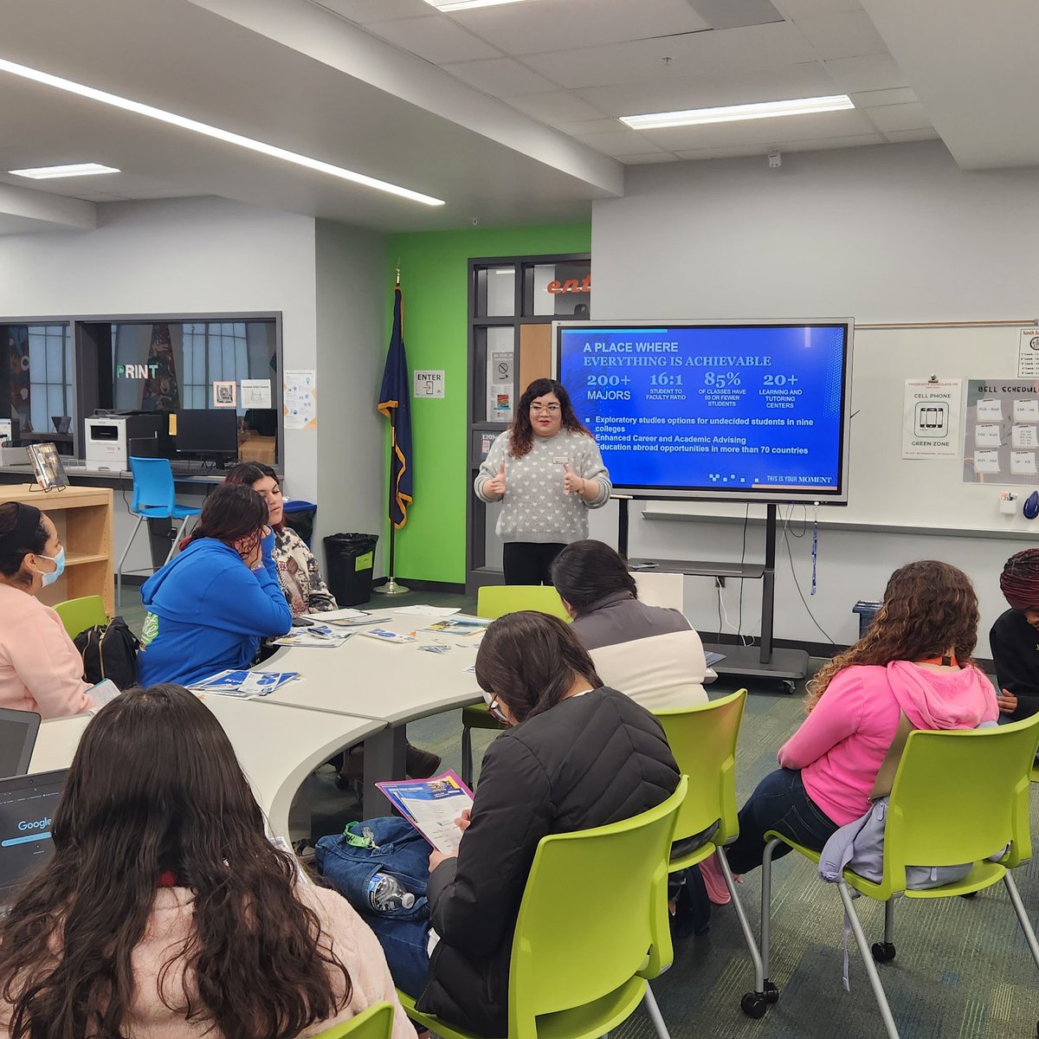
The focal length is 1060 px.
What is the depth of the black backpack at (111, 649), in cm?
304.7
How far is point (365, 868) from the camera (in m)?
2.162
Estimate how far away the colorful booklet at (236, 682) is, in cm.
289.5
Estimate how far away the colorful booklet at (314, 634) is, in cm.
347.9
